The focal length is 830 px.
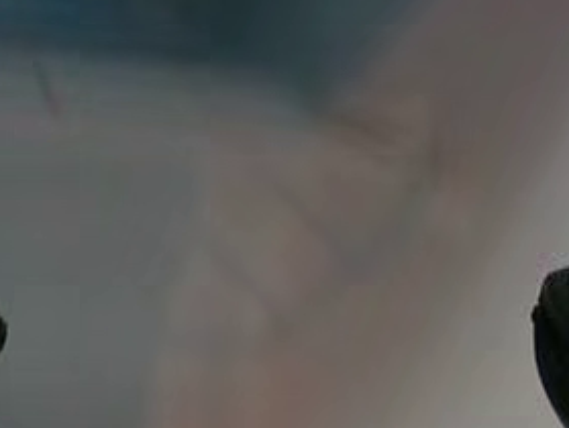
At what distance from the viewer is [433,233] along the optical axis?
261mm

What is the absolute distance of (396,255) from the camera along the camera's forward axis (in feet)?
0.910

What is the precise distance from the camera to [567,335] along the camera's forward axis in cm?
9.6

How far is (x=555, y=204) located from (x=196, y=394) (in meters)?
0.202

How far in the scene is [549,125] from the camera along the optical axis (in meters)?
0.221

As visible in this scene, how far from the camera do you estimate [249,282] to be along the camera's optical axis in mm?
351

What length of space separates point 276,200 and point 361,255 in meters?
0.046

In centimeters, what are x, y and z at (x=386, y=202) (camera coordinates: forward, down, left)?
(28.3, -0.4, -3.4)

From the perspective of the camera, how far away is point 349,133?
11.98 inches

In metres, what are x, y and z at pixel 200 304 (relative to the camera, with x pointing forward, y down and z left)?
(0.354, 0.039, 0.036)

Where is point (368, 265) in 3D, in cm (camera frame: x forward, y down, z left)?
(29.2, 1.8, -2.9)

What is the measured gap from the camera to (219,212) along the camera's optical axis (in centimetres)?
33.3

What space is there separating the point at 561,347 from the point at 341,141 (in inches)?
8.35

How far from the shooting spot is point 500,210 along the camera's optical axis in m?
0.235

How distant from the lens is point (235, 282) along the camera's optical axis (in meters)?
0.352
